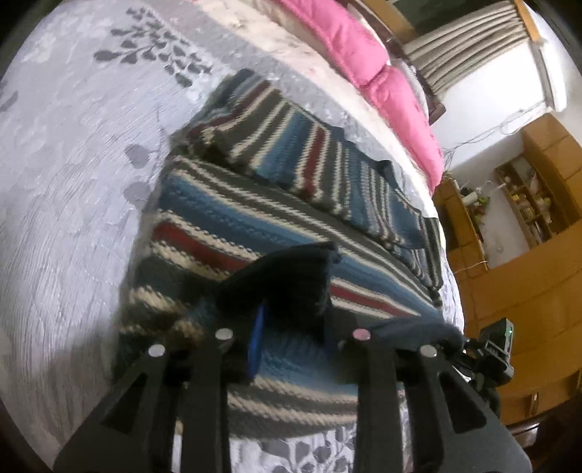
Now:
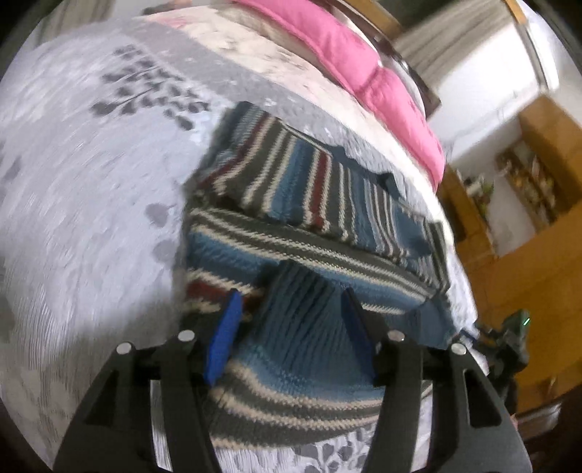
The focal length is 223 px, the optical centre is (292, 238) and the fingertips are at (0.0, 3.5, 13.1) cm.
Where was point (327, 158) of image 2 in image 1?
[326, 134]
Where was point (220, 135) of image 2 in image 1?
[217, 96]
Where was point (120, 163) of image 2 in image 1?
[109, 103]
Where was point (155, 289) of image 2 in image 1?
[118, 229]
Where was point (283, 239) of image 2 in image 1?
[270, 201]
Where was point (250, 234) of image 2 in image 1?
[234, 189]
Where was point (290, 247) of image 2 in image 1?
[276, 210]
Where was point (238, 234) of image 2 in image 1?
[220, 186]
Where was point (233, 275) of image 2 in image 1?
[207, 226]
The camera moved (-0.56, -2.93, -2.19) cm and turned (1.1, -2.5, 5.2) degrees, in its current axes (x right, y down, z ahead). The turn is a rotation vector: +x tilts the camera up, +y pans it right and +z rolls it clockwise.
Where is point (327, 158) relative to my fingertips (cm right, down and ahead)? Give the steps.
Match in image 1: (326, 134)
Lens distortion: too large to triangulate
Depth ≈ 31.9 cm
Right of the camera ≈ 5.4 cm
Down from the camera ≈ -12.1 cm
From the fingertips = (right, down, depth) − fingertips = (5.4, -12.1, 31.9) − (0.0, 3.5, 13.1) = (5.4, -15.6, 18.8) cm
Would closing now pinch that exact spot? no
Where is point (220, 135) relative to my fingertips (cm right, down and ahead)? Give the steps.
Match in image 1: (217, 96)
Lens distortion: too large to triangulate
Depth ≈ 24.8 cm
Right of the camera ≈ -8.9 cm
Down from the camera ≈ -13.0 cm
From the fingertips = (right, down, depth) − fingertips = (-8.9, -13.0, 24.8) − (0.0, 3.5, 13.1) = (-8.9, -16.5, 11.7) cm
Would closing now pinch that exact spot? no
